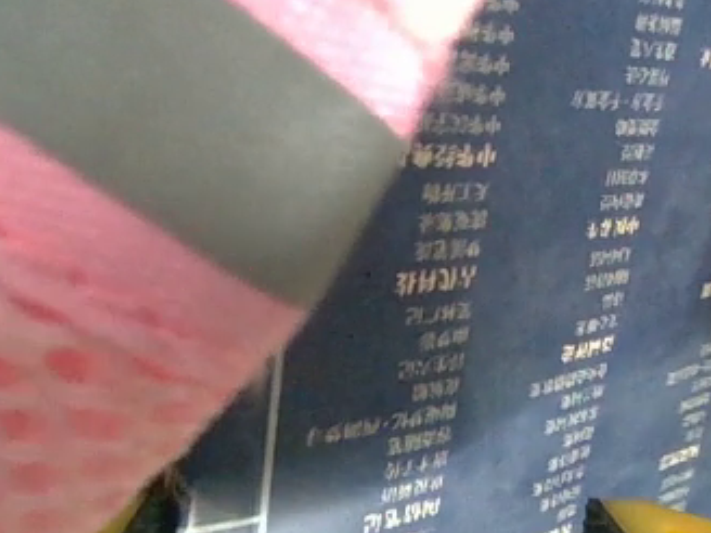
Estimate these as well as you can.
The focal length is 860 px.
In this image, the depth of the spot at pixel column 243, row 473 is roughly 9.4 centimeters.
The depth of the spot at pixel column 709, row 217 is 12.3 centimeters.
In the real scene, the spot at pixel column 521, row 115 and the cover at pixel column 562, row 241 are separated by 1.9 centimeters, point to point.
